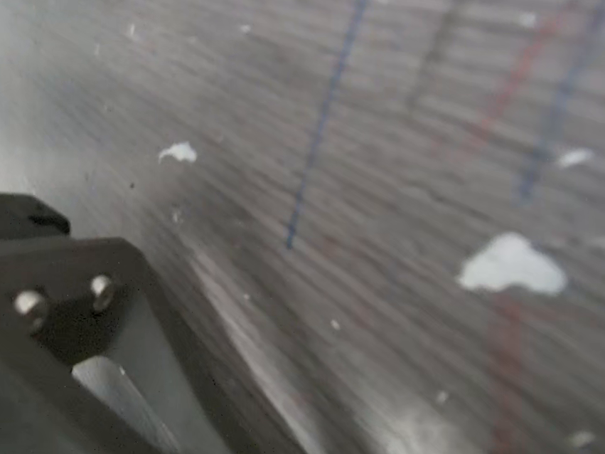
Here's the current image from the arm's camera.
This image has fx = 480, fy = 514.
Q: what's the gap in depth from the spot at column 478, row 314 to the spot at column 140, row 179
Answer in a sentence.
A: Subtracting the depth of the spot at column 478, row 314 from that of the spot at column 140, row 179 gives 6 cm.
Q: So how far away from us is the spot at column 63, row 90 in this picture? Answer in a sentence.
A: The z-distance from the camera to the spot at column 63, row 90 is 16 cm.
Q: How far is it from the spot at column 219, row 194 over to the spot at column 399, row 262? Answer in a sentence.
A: A string stretched from the spot at column 219, row 194 to the spot at column 399, row 262 would measure 4 cm.
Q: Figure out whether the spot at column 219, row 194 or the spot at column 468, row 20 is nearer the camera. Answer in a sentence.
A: When the spot at column 468, row 20 and the spot at column 219, row 194 are compared by distance to the camera, the closer is the spot at column 468, row 20.
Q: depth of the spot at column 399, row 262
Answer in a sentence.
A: The camera sees the spot at column 399, row 262 at a depth of 8 cm.
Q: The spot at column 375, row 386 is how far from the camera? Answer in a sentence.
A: The camera sees the spot at column 375, row 386 at a depth of 8 cm.
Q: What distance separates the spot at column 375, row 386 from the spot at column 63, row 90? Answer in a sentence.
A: Taking depth into account, the spot at column 375, row 386 and the spot at column 63, row 90 are 14 cm apart.
